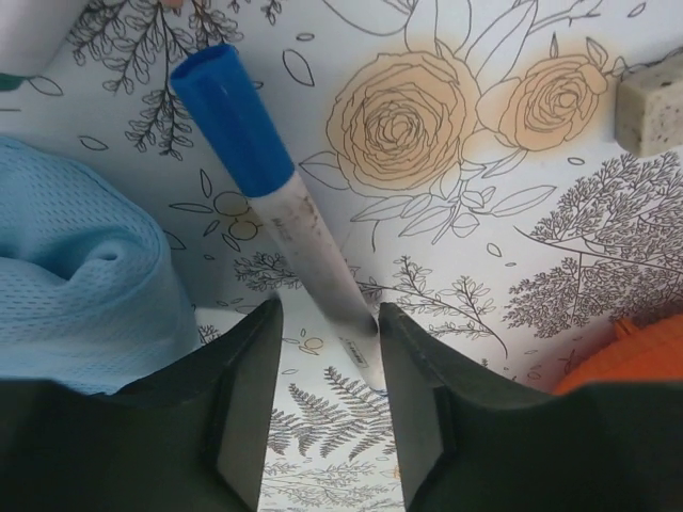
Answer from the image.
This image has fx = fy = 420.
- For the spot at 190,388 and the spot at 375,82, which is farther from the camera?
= spot at 375,82
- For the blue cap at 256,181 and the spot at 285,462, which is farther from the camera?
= spot at 285,462
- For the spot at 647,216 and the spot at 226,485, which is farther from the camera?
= spot at 647,216
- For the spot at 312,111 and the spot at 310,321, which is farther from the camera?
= spot at 310,321
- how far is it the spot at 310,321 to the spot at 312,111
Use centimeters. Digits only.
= 8.1
